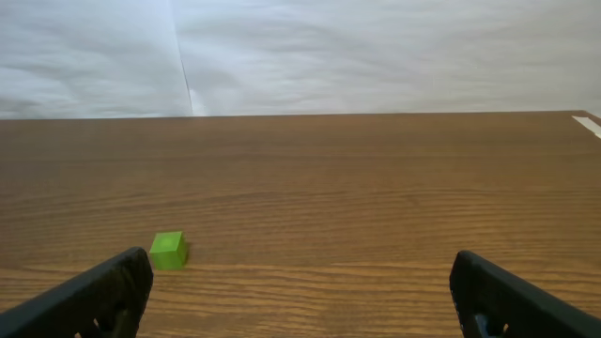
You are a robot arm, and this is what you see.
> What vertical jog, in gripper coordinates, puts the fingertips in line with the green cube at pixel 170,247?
132 millimeters down
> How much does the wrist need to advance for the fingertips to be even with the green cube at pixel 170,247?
152 millimeters
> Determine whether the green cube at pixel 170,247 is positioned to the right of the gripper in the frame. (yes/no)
No
